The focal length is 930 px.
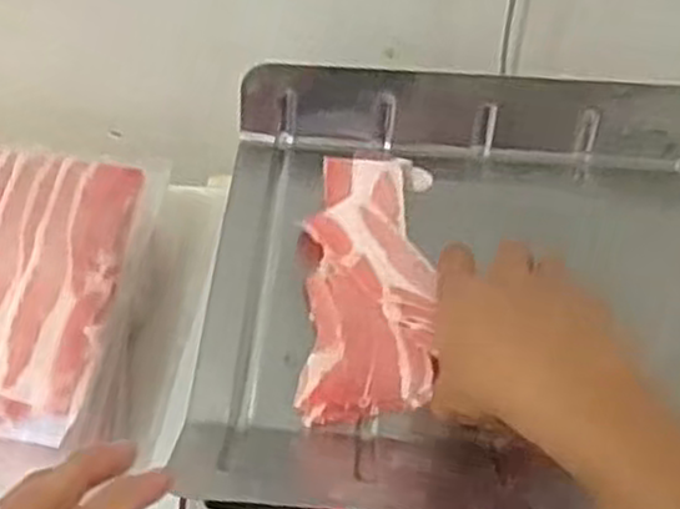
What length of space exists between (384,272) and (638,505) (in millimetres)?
252

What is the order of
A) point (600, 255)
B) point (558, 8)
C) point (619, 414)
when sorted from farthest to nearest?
point (558, 8)
point (600, 255)
point (619, 414)

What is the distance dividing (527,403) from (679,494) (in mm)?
82

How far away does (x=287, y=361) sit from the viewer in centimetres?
54.9

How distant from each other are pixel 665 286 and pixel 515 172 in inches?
5.31

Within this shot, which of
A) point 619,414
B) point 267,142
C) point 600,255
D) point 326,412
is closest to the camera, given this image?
point 619,414

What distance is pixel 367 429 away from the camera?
0.523m

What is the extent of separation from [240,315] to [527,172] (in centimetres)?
23.9

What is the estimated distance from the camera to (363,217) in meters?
0.628

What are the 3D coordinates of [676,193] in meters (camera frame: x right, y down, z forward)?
(0.233, -0.041, 0.678)

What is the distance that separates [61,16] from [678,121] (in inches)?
20.54

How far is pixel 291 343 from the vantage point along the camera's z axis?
55.7 centimetres

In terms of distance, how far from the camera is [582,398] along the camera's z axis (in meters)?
0.411

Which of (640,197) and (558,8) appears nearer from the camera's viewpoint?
(640,197)

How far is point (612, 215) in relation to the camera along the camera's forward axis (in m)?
0.658

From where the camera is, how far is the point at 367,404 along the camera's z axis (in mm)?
536

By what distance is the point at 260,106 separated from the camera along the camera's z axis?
69.3cm

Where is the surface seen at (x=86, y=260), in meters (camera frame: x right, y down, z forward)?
(-0.173, 0.004, 0.625)

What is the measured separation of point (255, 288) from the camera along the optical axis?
0.589 metres

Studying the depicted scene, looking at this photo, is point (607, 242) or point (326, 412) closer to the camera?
point (326, 412)

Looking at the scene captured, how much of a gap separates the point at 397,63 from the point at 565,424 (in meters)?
0.439

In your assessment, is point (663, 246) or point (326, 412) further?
point (663, 246)

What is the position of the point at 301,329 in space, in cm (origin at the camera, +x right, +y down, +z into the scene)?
(-2.4, 4.6, 56.7)
